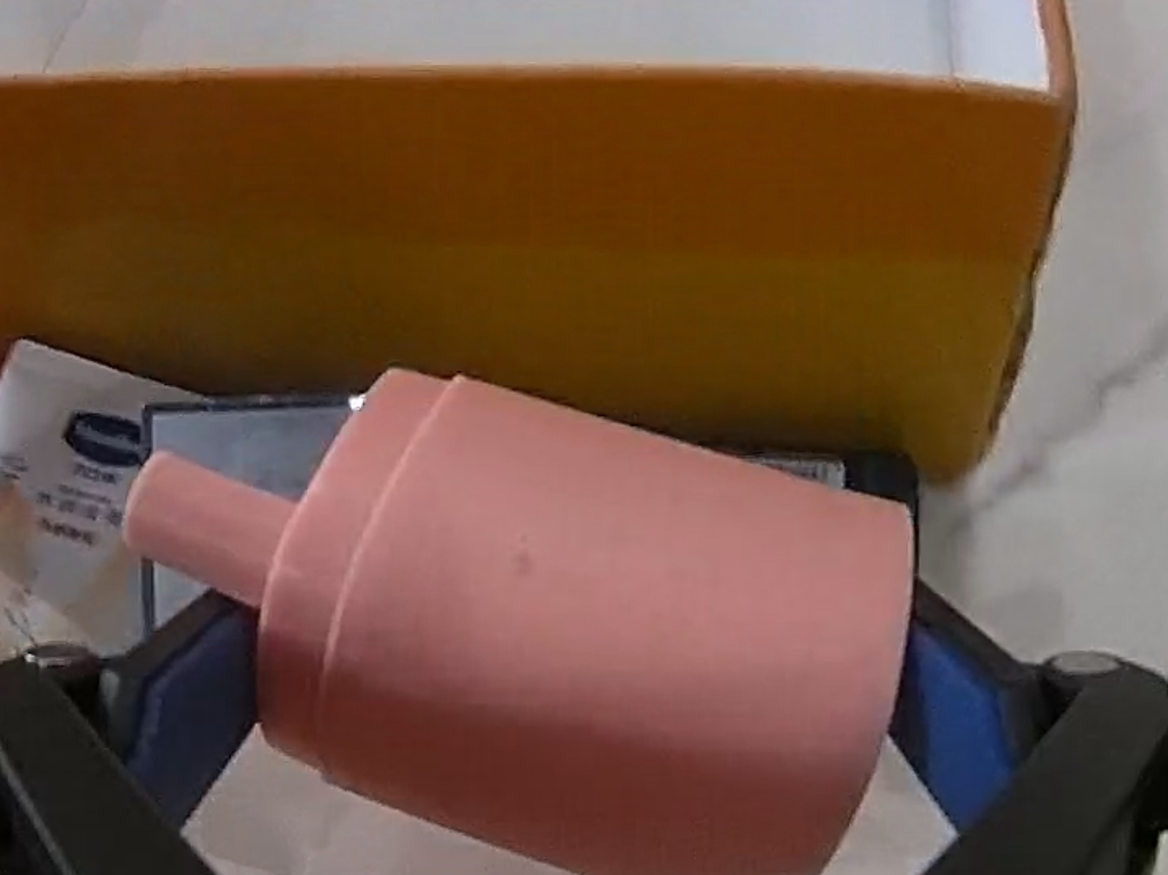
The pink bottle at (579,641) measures 47 mm across.
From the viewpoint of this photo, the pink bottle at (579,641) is 115 mm away.
